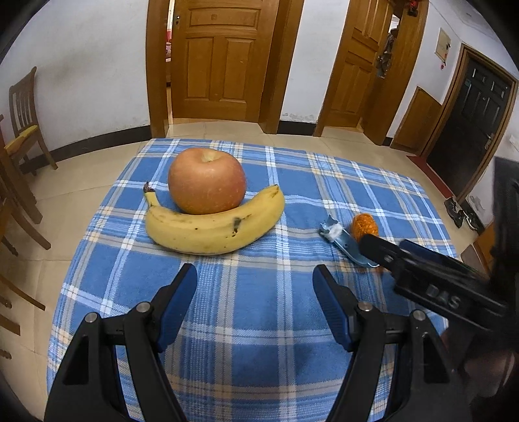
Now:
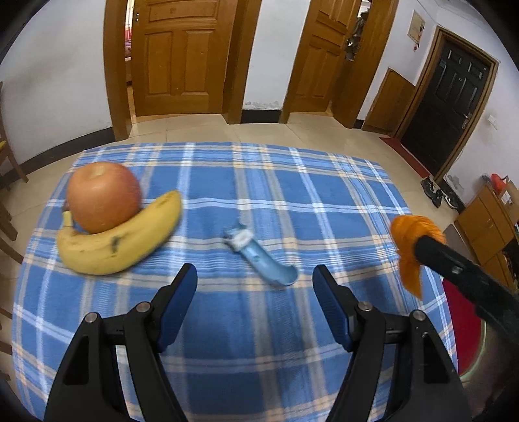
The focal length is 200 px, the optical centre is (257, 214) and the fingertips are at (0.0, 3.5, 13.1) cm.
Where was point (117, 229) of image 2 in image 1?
[231, 212]
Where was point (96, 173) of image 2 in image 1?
[208, 158]
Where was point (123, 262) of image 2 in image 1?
[240, 242]
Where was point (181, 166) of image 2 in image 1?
[267, 166]
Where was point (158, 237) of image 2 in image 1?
[272, 222]
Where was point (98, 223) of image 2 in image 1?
[212, 204]
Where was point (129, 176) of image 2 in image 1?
[240, 166]
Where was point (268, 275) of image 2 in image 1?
[357, 261]
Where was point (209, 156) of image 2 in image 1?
[289, 160]
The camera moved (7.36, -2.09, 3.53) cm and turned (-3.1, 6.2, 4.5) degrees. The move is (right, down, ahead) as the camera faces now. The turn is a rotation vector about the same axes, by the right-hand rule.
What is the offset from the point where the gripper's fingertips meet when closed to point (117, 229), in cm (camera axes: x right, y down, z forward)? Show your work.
Match in image 1: (231, 212)
Lens distortion: too large to triangulate
Depth by eye ≈ 12.8 cm
Right of the camera ≈ -10.9 cm
Down from the camera ≈ 1.2 cm
From the fingertips = (right, down, depth) - fingertips = (-10.9, 1.2, 12.8) - (0.0, 3.5, 13.1) = (-10.9, -2.3, -0.3) cm
Between the fingers? no
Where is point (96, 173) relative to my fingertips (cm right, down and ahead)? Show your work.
Match in image 1: (208, 158)
Lens distortion: too large to triangulate
Depth by eye ≈ 12.6 cm
Right of the camera ≈ -13.6 cm
Down from the camera ≈ -3.5 cm
From the fingertips = (right, down, depth) - fingertips = (-13.6, -3.5, 12.6) - (0.0, 3.5, 13.1) = (-13.6, -7.0, -0.5) cm
Between the fingers? no
